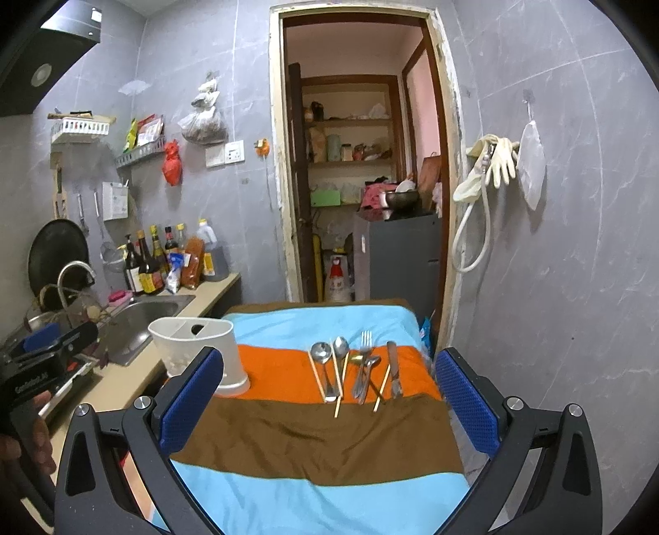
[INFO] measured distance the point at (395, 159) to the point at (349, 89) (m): 0.80
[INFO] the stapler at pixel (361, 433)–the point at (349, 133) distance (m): Can't see any stapler
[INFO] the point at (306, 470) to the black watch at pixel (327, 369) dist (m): No black watch in view
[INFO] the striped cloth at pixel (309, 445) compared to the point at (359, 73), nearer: striped cloth at pixel (309, 445)
